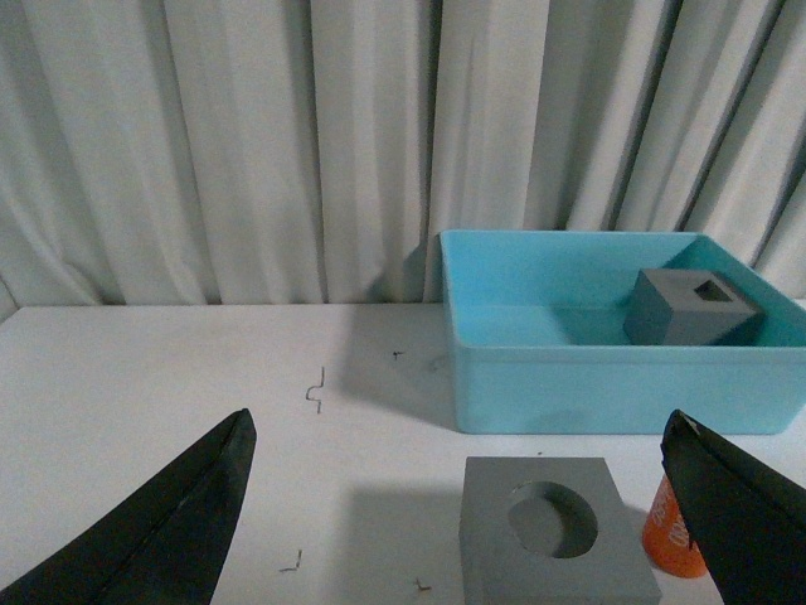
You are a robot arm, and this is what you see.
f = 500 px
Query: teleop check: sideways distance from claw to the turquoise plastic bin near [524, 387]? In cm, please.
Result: Approximately 9.2 cm right.
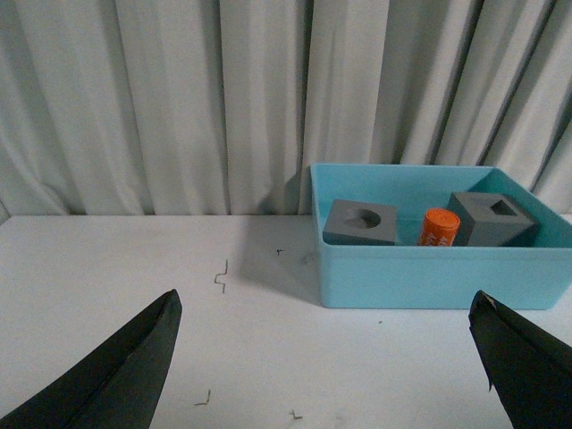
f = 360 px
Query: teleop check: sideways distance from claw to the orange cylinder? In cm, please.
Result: Approximately 18.8 cm right.
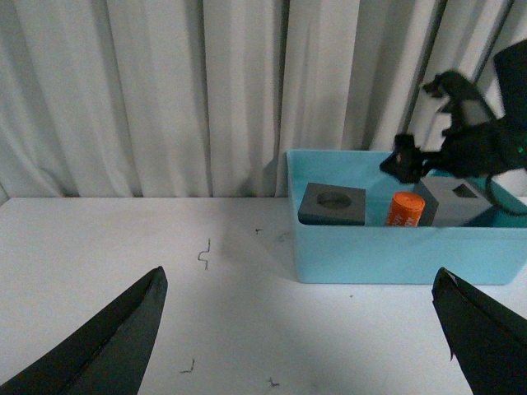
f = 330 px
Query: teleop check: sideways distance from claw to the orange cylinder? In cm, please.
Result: Approximately 18.6 cm right.
